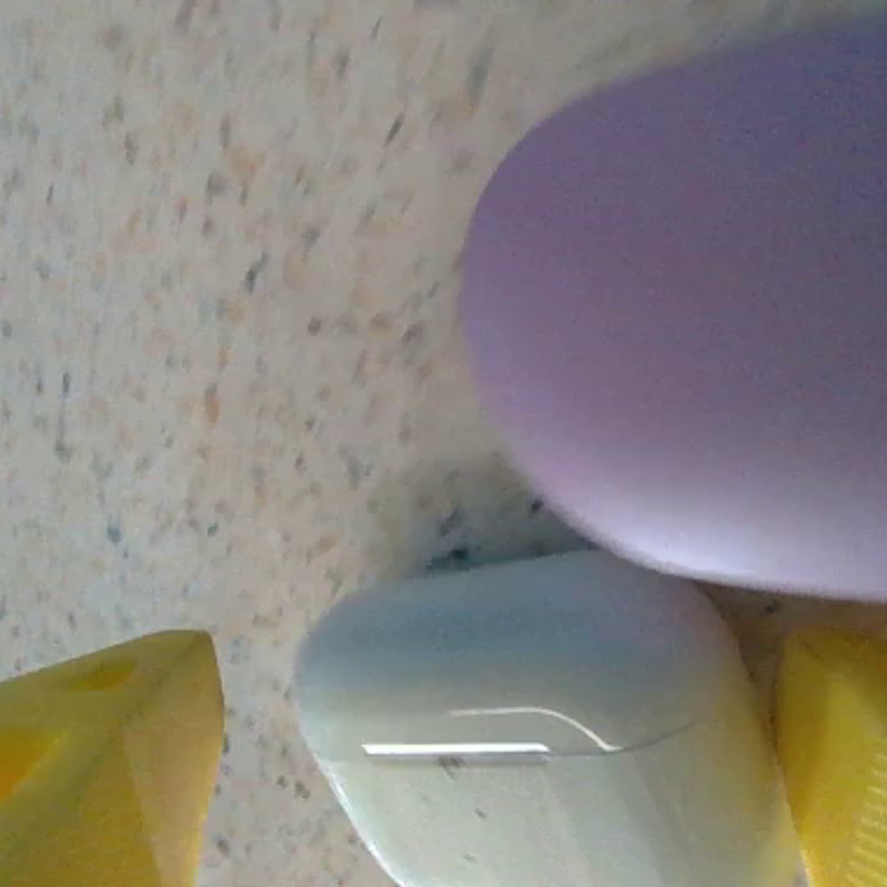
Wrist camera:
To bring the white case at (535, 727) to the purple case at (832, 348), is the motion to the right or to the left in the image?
Right.

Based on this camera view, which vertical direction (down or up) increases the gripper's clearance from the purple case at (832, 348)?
Down.

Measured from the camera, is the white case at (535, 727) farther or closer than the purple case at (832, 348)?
Farther.

